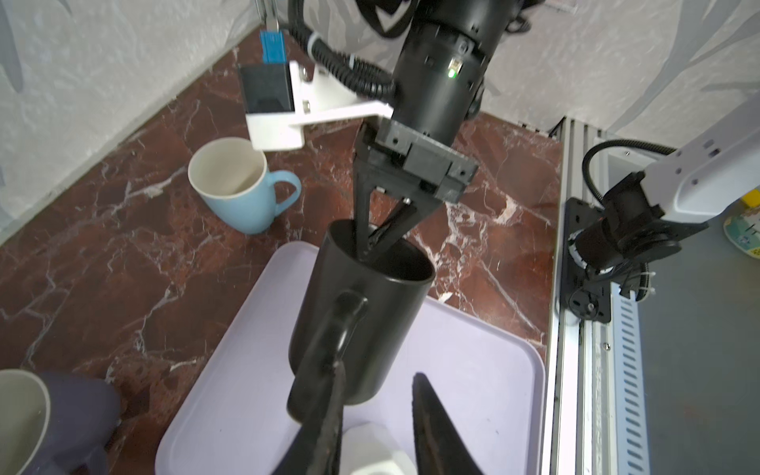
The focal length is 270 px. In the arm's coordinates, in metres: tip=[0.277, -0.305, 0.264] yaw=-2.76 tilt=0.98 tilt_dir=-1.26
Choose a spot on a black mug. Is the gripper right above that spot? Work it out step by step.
Black mug: at (362, 301)
Going straight down, the gripper lands at: (364, 391)
Gap right in the picture ≈ -0.004 m
Gap up in the picture ≈ 0.040 m
Picture right, in the arm's axes = (cos(yaw), sin(yaw)) = (cos(-2.76), sin(-2.76)) = (-0.928, -0.372)
Picture up, in the arm's axes = (-sin(yaw), cos(yaw)) = (0.372, -0.928)
Move = gap right · picture right + gap up · picture up = -0.004 · (-0.928, -0.372) + 0.040 · (0.372, -0.928) = (0.019, -0.036) m
Goal = tip + move = (0.277, -0.305) + (0.019, -0.036) = (0.296, -0.341) m
Distance to move = √(0.019² + (-0.036)²) = 0.041 m
Lined up (within 0.02 m)? 0.041 ≥ 0.02, so no
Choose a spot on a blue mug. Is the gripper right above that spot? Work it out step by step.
Blue mug: at (233, 180)
Going straight down, the gripper lands at: (364, 391)
Gap right in the picture ≈ -0.176 m
Gap up in the picture ≈ 0.235 m
Picture right, in the arm's axes = (cos(yaw), sin(yaw)) = (cos(-2.76), sin(-2.76)) = (-0.928, -0.372)
Picture up, in the arm's axes = (-sin(yaw), cos(yaw)) = (0.372, -0.928)
Move = gap right · picture right + gap up · picture up = -0.176 · (-0.928, -0.372) + 0.235 · (0.372, -0.928) = (0.251, -0.153) m
Goal = tip + move = (0.277, -0.305) + (0.251, -0.153) = (0.528, -0.458) m
Distance to move = √(0.251² + (-0.153)²) = 0.294 m
Lined up (within 0.02 m)? 0.294 ≥ 0.02, so no
